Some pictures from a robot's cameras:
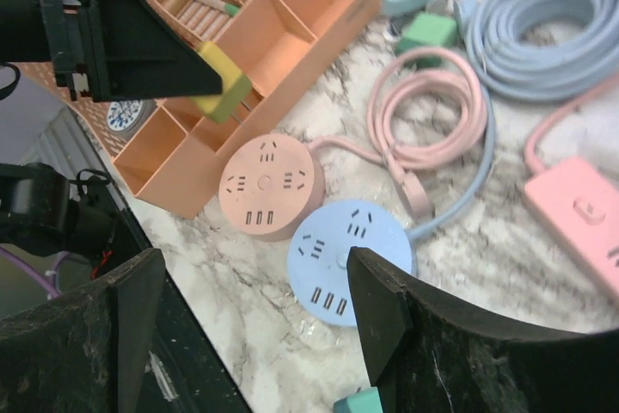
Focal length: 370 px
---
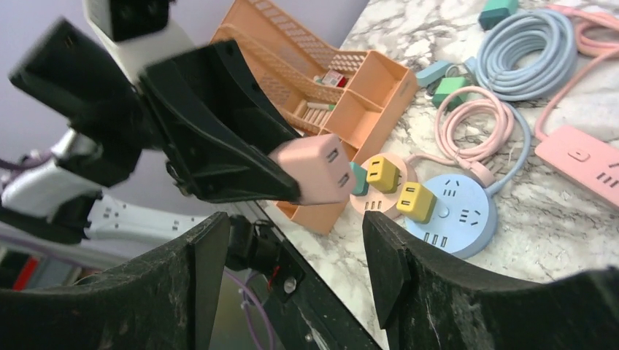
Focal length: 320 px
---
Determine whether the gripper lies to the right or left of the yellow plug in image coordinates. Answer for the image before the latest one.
right
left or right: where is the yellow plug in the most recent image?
right
